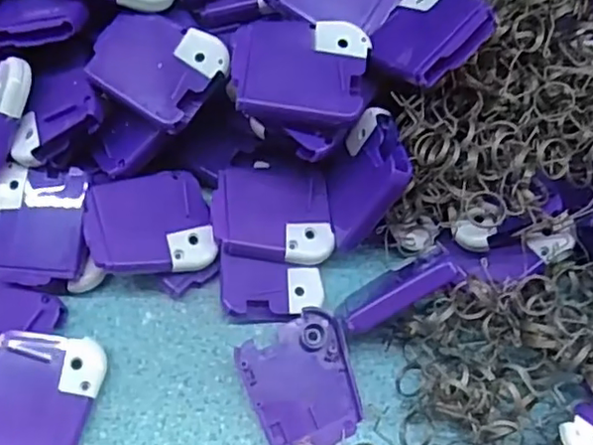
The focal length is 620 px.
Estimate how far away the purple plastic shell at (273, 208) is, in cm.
32.3
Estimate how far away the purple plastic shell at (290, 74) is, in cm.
28.9
